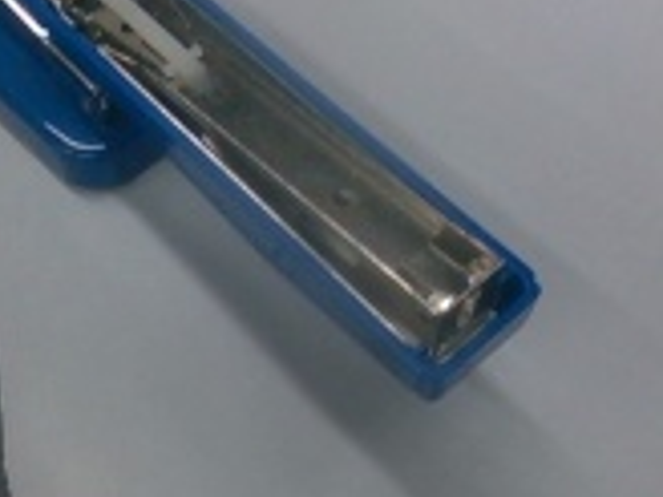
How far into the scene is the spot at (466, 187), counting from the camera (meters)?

Around 0.182 meters

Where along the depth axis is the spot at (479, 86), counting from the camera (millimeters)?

Around 194 millimeters

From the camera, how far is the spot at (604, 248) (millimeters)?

Around 174 millimeters

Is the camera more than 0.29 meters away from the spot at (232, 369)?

No

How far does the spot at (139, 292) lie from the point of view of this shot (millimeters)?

Around 170 millimeters

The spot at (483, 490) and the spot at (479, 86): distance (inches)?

Around 3.5 inches

